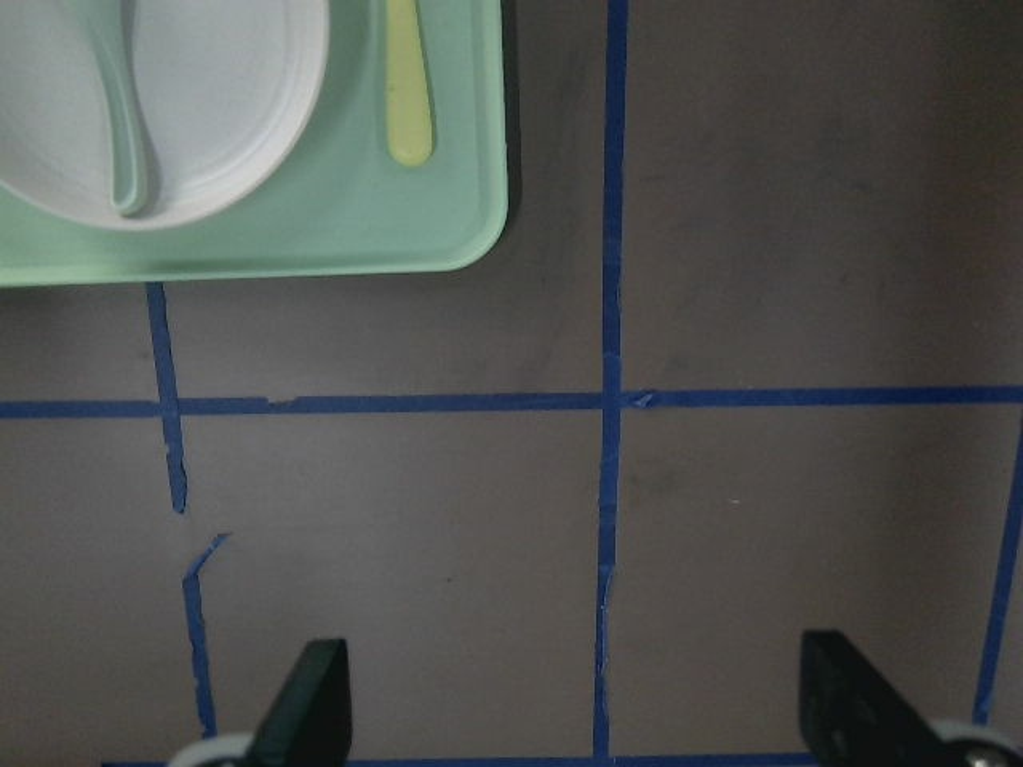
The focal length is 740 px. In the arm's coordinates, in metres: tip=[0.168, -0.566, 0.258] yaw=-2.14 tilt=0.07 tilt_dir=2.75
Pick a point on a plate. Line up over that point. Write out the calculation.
Plate: pixel (210, 96)
Going straight down, the gripper lands at: (534, 411)
Error right in the picture ≈ -0.158 m
Error up in the picture ≈ 0.167 m
Picture right, in the arm's axes = (cos(yaw), sin(yaw)) = (cos(-2.14), sin(-2.14)) = (-0.539, -0.842)
Picture up, in the arm's axes = (-sin(yaw), cos(yaw)) = (0.842, -0.539)
Move = error right × picture right + error up × picture up = -0.158 × (-0.539, -0.842) + 0.167 × (0.842, -0.539) = (0.226, 0.043) m
Target = tip + move = (0.168, -0.566) + (0.226, 0.043) = (0.394, -0.523) m
Distance to move = √(0.226² + 0.043²) = 0.230 m
Lined up already (within 0.02 m)? 0.230 ≥ 0.02, so no
